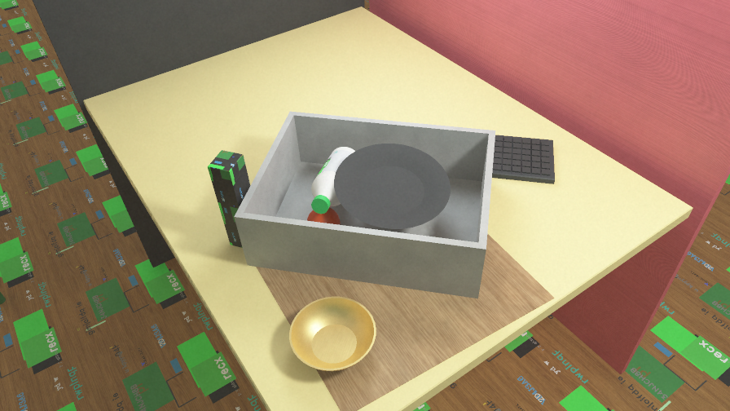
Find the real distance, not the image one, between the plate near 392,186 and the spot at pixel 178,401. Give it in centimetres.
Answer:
I get 91.1 cm.
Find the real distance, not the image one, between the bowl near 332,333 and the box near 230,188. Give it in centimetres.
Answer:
I get 28.6 cm.
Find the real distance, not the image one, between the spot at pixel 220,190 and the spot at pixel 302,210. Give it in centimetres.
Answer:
I get 19.6 cm.
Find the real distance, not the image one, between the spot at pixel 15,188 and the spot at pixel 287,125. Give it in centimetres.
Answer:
I get 157.6 cm.
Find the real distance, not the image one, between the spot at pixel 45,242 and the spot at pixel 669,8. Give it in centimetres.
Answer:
I get 193.0 cm.
